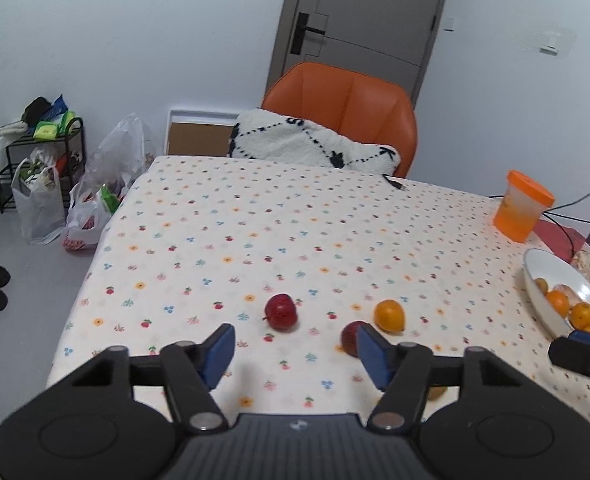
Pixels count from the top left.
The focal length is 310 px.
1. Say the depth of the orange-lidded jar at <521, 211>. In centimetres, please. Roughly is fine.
about 44 cm
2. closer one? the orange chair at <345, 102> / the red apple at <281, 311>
the red apple
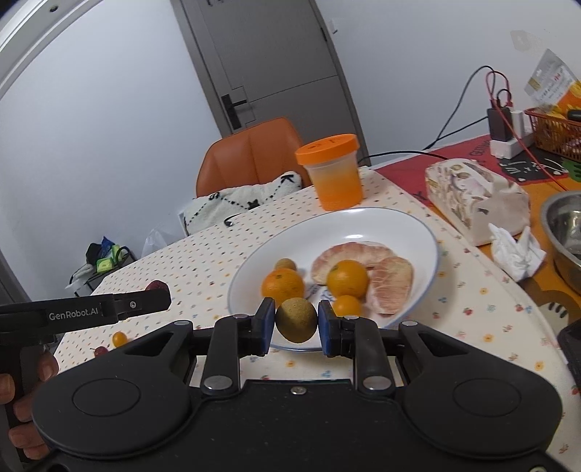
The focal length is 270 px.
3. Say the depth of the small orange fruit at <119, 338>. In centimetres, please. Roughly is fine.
about 29 cm
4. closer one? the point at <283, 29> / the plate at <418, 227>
the plate at <418, 227>
